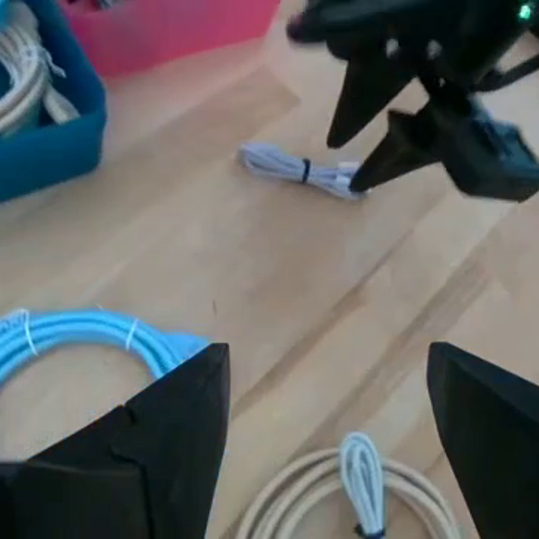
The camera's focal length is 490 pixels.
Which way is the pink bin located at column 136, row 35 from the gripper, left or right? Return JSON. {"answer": "left"}
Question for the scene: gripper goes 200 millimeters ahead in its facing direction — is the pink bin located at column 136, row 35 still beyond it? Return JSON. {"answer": true}
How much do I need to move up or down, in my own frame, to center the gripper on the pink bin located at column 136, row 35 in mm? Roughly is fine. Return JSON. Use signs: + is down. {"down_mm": -99}
